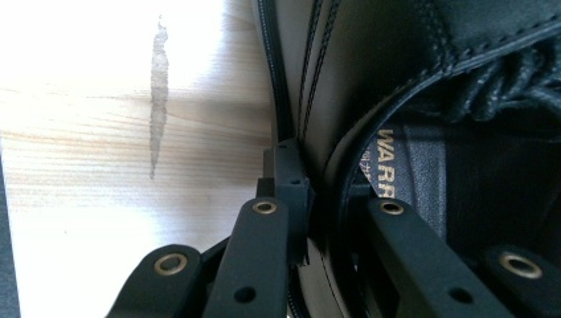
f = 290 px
Subtracting the depth of the shoe at 344,80 from that of the spot at 82,114 gives 86 mm.
Of the pair the spot at 77,301 and the spot at 324,47, the one farther out is the spot at 77,301.
Of the spot at 64,123 and the spot at 496,256, the lower depth value goes to the spot at 496,256.
Taking depth into account, the shoe at 344,80 and the spot at 262,208 are 40 mm apart.
Between the spot at 52,217 and the spot at 82,114, the distance is 65 mm.
Seen from the camera, the spot at 52,217 lies at a depth of 169 mm.
